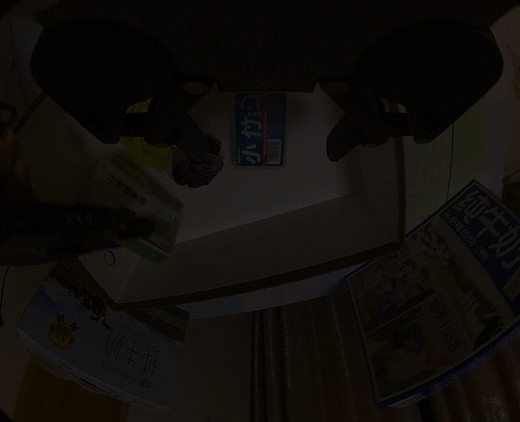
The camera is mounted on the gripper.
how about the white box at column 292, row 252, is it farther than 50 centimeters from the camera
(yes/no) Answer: no
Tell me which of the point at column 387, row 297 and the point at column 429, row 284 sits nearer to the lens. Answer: the point at column 429, row 284
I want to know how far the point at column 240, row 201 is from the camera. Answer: About 30 centimeters.
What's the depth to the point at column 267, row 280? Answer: About 22 centimeters from the camera.
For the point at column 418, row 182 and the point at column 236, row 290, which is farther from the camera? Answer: The point at column 418, row 182, I'd say.
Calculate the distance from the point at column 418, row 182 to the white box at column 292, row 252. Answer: My estimate is 21 centimeters.
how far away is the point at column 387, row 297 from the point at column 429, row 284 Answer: The distance is about 6 centimeters.
